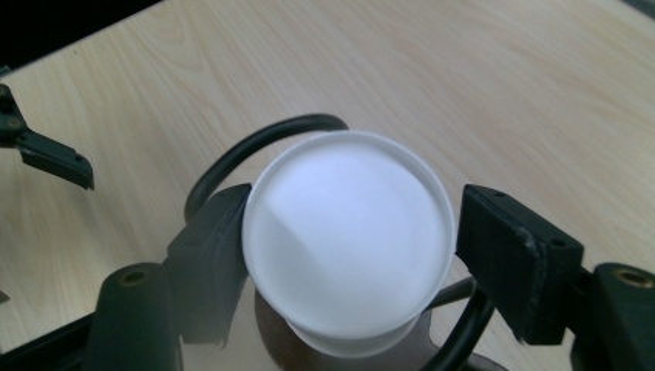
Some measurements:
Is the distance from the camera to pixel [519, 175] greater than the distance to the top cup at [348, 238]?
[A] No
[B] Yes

B

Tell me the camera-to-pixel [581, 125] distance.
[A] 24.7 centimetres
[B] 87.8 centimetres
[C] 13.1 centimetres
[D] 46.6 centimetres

A

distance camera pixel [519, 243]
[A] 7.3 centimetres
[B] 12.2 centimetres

A

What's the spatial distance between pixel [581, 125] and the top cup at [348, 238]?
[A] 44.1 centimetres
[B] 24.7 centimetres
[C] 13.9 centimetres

B

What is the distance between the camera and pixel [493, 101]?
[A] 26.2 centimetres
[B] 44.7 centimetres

A

